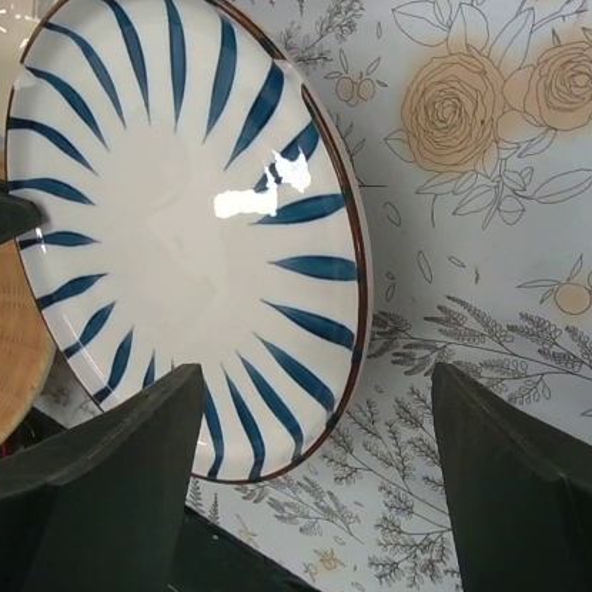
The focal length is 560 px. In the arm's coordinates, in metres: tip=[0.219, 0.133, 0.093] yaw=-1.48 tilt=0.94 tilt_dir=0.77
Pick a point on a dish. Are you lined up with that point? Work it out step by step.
Dish: pixel (201, 236)
Where the gripper would land if lowered vertically: (461, 321)
Gap right in the picture ≈ -0.089 m
Gap up in the picture ≈ 0.031 m
Picture right, in the arm's axes = (cos(yaw), sin(yaw)) = (cos(-1.48), sin(-1.48)) = (0.091, -0.996)
Picture up, in the arm's axes = (-sin(yaw), cos(yaw)) = (0.996, 0.091)
Move = gap right * picture right + gap up * picture up = -0.089 * (0.091, -0.996) + 0.031 * (0.996, 0.091) = (0.023, 0.091) m
Goal = tip + move = (0.219, 0.133) + (0.023, 0.091) = (0.242, 0.224) m
Distance to move = sqrt(0.023^2 + 0.091^2) = 0.094 m
Lined up (within 0.02 m)? 0.094 >= 0.02, so no
